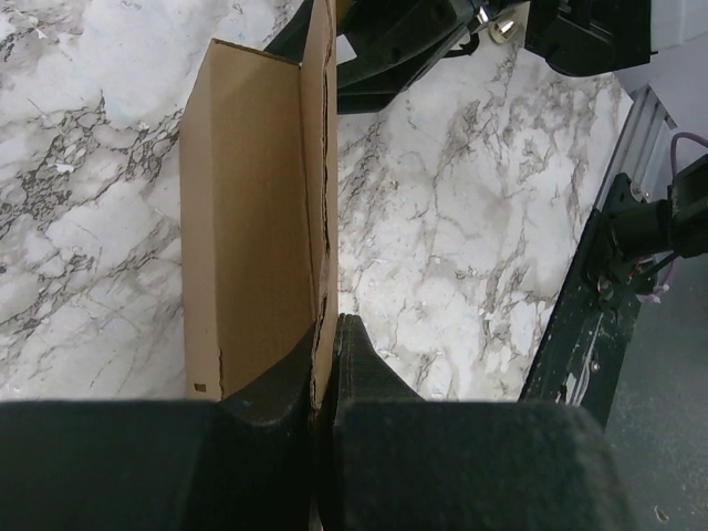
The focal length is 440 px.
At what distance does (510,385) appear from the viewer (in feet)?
1.365

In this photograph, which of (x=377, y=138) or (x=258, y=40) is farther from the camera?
(x=377, y=138)

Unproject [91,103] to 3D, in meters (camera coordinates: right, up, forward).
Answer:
(-0.169, 0.106, 0.272)

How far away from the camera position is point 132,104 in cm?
28.4

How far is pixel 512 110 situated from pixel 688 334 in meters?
0.415

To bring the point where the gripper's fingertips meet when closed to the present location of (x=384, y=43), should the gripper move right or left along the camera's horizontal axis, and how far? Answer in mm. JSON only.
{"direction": "right", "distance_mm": 21}

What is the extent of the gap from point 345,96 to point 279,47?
50 mm

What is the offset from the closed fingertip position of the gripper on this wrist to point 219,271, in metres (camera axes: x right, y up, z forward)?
(-0.048, 0.018, 0.023)

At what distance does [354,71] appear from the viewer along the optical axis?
0.246 meters

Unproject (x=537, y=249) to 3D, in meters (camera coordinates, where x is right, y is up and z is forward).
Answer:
(0.196, 0.024, 0.475)

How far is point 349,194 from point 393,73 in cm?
11.3

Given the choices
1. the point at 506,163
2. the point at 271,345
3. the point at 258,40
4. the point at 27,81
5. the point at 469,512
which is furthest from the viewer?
the point at 506,163

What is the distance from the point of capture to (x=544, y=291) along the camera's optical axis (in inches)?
18.44

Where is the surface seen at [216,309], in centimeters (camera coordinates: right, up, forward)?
(-5.6, -1.5, 17.2)

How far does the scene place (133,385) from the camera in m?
0.255

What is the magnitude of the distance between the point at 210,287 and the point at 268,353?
0.038 meters

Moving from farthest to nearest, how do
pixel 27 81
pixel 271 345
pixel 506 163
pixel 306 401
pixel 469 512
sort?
pixel 506 163
pixel 27 81
pixel 271 345
pixel 306 401
pixel 469 512

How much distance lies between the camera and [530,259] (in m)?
0.466

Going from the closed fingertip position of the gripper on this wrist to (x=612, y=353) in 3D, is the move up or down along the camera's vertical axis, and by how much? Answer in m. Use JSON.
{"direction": "down", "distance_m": 0.078}

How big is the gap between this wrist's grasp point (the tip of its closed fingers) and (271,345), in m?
0.038

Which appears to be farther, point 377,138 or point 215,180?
point 377,138

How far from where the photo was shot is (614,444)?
0.478 m

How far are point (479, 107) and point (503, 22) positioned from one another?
0.378ft

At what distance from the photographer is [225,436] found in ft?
0.116

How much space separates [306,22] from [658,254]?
0.578 meters

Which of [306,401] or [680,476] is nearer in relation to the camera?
[306,401]

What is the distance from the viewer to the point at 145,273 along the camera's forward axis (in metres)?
0.270
